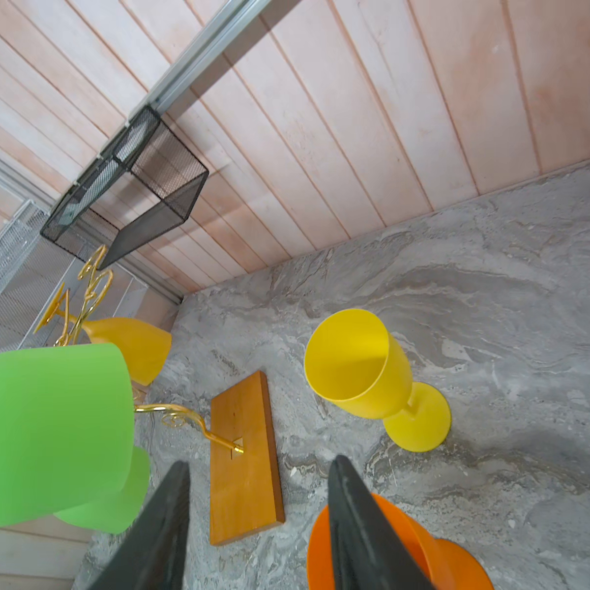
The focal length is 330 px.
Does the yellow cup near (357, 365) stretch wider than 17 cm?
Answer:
No.
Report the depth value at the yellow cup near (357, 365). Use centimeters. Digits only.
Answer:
34.9
